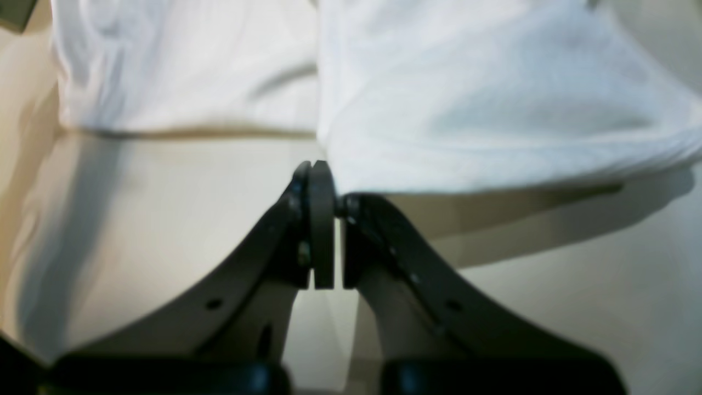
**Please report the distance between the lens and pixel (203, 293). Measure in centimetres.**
~6cm

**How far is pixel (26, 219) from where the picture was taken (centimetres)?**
~35cm

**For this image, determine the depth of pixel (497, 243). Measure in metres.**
~0.18m

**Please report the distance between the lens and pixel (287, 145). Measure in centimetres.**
~24cm

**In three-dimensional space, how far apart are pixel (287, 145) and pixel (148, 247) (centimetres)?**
~17cm

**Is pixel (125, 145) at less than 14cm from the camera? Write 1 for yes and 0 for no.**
0

